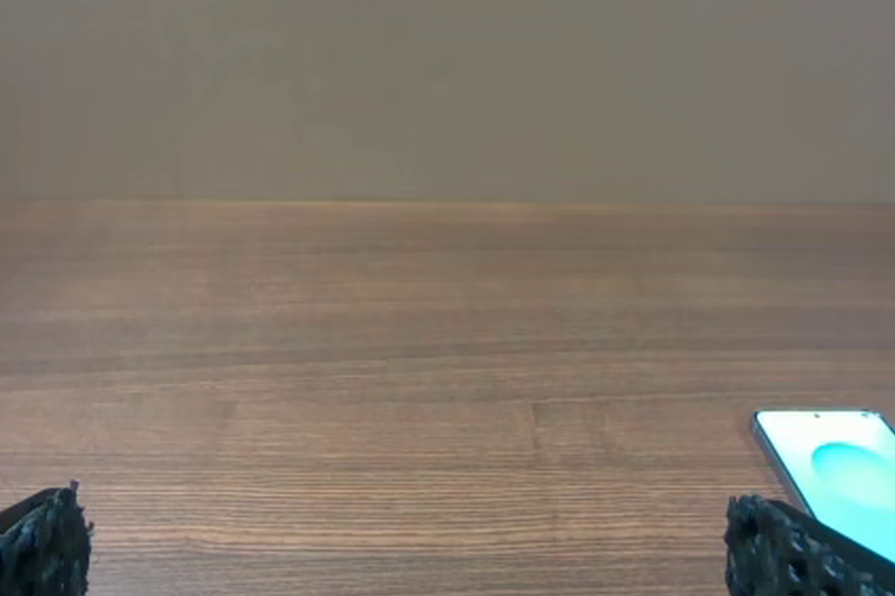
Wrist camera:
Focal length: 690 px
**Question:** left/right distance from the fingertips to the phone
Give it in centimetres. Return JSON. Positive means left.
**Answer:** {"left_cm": -21.1}

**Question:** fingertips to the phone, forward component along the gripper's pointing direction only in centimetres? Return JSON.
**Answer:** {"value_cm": 18.6}

